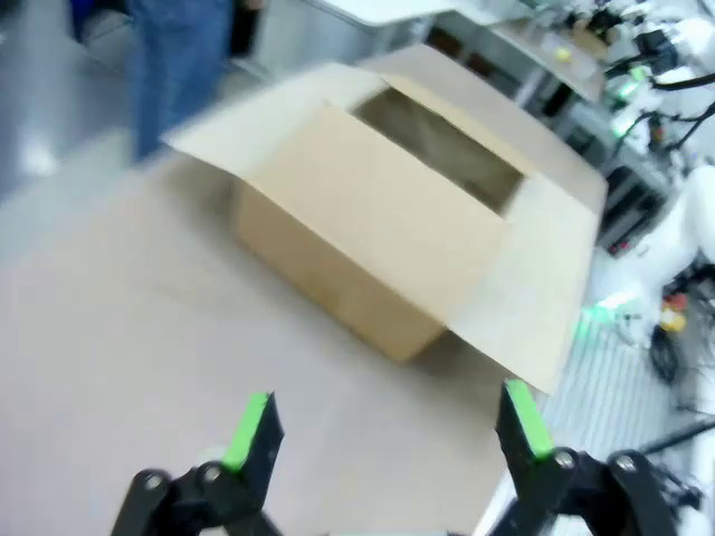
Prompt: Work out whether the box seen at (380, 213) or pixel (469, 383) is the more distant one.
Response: It would be pixel (469, 383).

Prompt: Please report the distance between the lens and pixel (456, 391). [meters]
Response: I'd say 0.444 meters.

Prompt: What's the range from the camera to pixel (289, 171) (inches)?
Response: I'd say 15.2 inches.

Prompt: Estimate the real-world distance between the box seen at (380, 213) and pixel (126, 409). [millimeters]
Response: Approximately 305 millimeters.

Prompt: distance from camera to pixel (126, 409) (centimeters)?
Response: Somewhere near 32.2 centimeters.

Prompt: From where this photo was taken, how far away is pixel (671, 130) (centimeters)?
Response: Its depth is about 180.5 centimeters.

